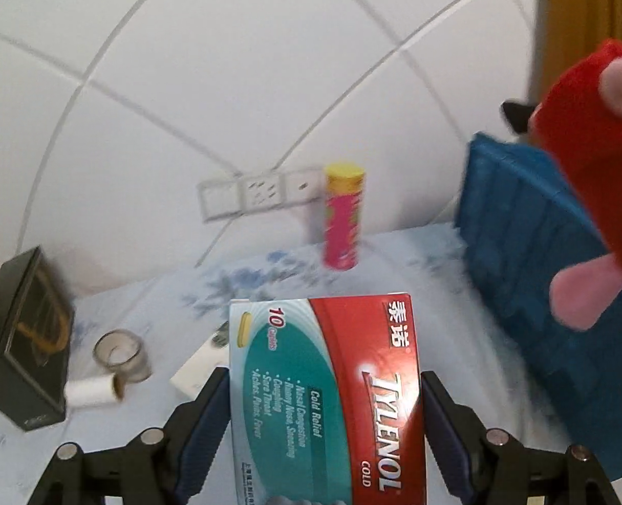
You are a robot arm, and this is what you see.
What's the z-distance of the white roll at (89, 391) from the camera? Use inches. Answer in a sentence.
Answer: In this image, the depth of the white roll at (89, 391) is roughly 14.0 inches.
What's the z-distance of the blue container at (527, 264) from the camera? Use inches. Answer in a sentence.
Answer: In this image, the depth of the blue container at (527, 264) is roughly 14.6 inches.
What's the z-distance of the flat white pack at (200, 365) from the camera? Use inches. Answer in a sentence.
Answer: In this image, the depth of the flat white pack at (200, 365) is roughly 16.3 inches.
